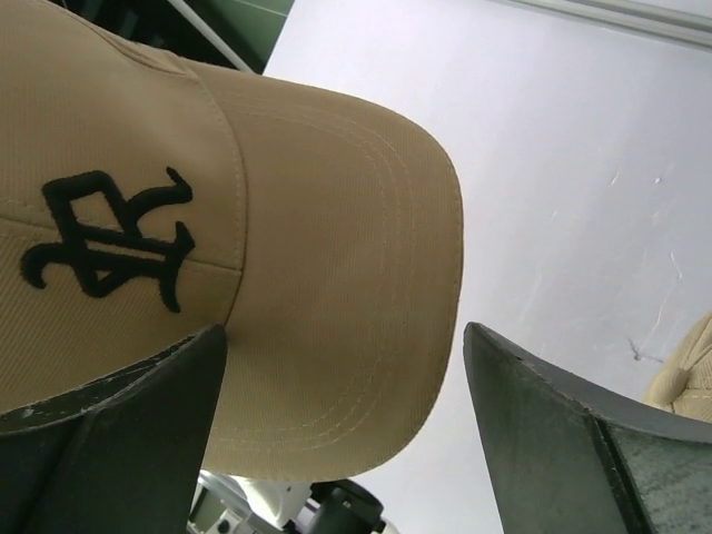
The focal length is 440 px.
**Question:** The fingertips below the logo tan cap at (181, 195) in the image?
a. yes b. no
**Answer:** a. yes

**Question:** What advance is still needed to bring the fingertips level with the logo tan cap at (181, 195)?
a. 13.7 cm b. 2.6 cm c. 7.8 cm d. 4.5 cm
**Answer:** b. 2.6 cm

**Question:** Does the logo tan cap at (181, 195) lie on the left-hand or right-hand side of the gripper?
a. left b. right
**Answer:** a. left

